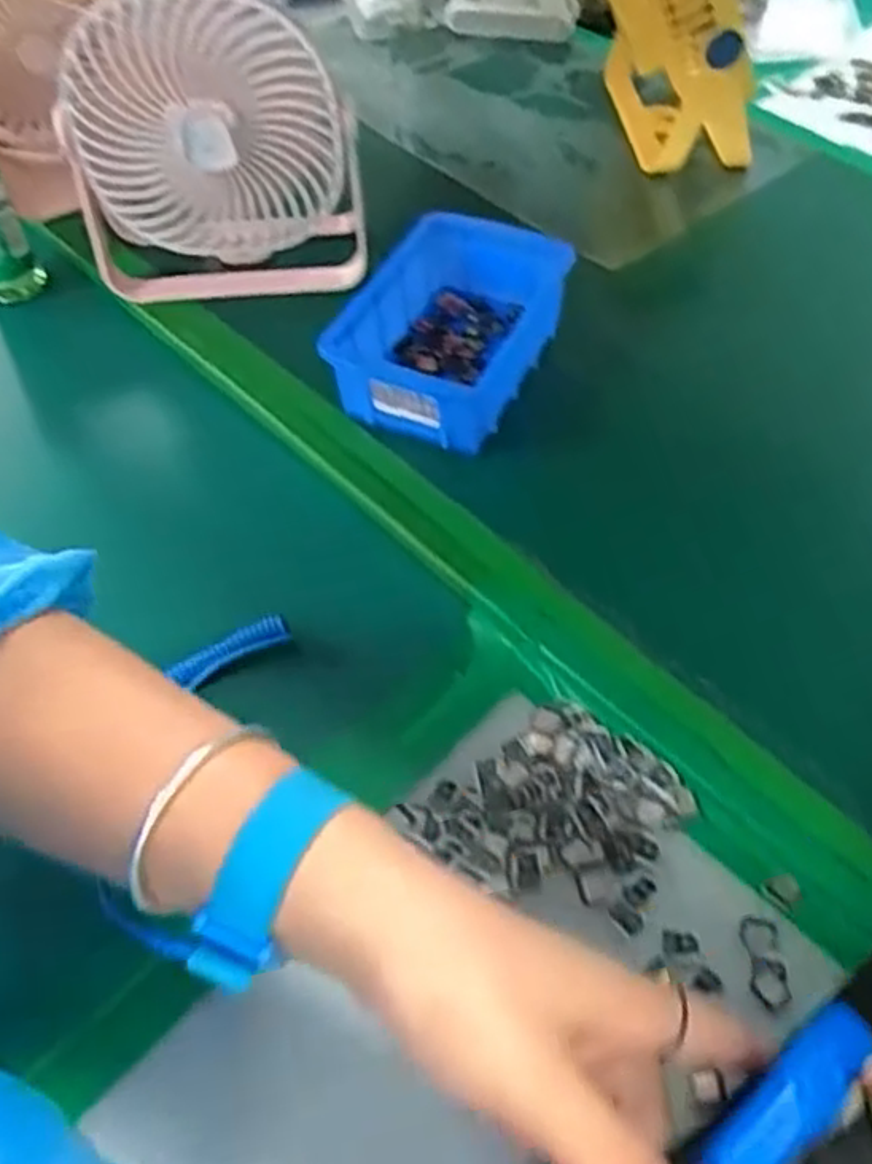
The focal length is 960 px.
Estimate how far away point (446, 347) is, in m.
0.53
